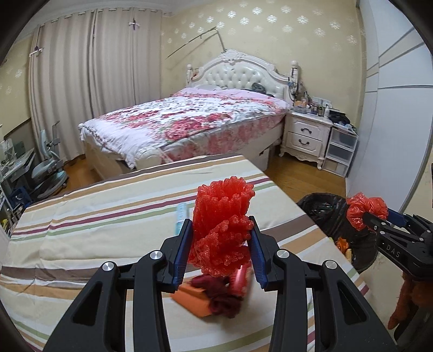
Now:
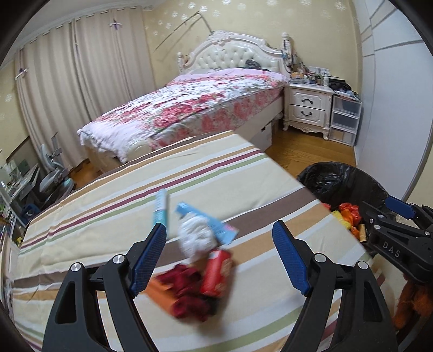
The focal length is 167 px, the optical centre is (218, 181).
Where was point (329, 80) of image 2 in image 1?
[330, 112]
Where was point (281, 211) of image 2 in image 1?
[288, 232]
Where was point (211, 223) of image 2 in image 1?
hidden
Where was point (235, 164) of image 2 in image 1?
hidden
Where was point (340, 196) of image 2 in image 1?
[332, 224]
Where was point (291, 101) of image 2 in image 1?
[290, 128]
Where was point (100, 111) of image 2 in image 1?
[103, 109]
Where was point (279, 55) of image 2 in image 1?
[285, 82]
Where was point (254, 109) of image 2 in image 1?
[256, 133]
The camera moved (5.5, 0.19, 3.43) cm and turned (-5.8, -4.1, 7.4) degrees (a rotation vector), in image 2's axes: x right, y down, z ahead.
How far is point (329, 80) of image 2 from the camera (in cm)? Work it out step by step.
Same point in image 1: (330, 112)
Lens distortion: too large to triangulate
Estimated depth: about 124.4 cm
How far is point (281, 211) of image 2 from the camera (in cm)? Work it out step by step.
Same point in image 1: (288, 232)
Lens distortion: too large to triangulate
Estimated depth: about 20.8 cm
